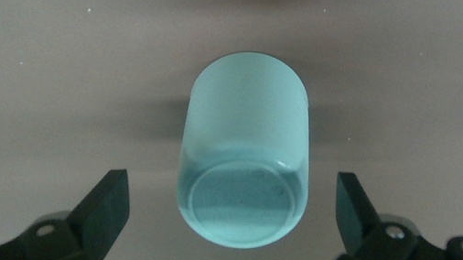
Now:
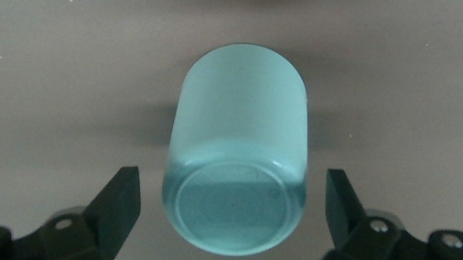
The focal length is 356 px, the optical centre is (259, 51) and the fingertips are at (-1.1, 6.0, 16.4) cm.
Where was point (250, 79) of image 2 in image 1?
[255, 85]
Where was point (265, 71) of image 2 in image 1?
[270, 79]
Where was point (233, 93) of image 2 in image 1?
[240, 99]
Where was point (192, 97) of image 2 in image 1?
[201, 102]
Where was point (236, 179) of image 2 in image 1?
[243, 178]
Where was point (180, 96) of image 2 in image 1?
[190, 100]
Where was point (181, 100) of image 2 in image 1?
[191, 104]
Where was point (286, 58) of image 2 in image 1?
[289, 65]
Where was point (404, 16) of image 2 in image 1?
[403, 20]
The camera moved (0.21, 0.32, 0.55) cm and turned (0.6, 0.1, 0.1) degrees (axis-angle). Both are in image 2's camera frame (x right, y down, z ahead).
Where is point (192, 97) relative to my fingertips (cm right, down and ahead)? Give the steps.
In image 1: (201, 102)
Lens distortion: small
Corrected for the turn = (201, 102) rotated by (-0.6, -0.1, -0.1) degrees = (200, 106)
Shift in y = 106 - 97 = 9 px, too small to triangulate
Estimated depth ≈ 17.1 cm
Right of the camera = (x - centre x) · depth / focal length = (192 - 259) · 17.1 / 356 = -3.2 cm
Down from the camera = (y - centre y) · depth / focal length = (97 - 51) · 17.1 / 356 = 2.2 cm
Offset = (right, down, depth) - fingertips = (-3.2, 2.2, 17.1) - (-1.1, 6.0, 16.4) = (-2.1, -3.8, 0.7) cm
Between the fingers? no
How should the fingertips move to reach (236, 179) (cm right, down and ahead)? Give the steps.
In image 1: (243, 178)
Lens distortion: small
Corrected for the turn = (243, 178) rotated by (-0.6, -0.1, -0.1) degrees = (243, 182)
Shift in x = 243 - 236 = 7 px, too small to triangulate
Estimated depth ≈ 12.6 cm
Right of the camera = (x - centre x) · depth / focal length = (236 - 259) · 12.6 / 356 = -0.8 cm
Down from the camera = (y - centre y) · depth / focal length = (179 - 51) · 12.6 / 356 = 4.5 cm
Offset = (right, down, depth) - fingertips = (-0.8, 4.5, 12.6) - (-1.1, 6.0, 16.4) = (0.3, -1.5, -3.8) cm
Between the fingers? no
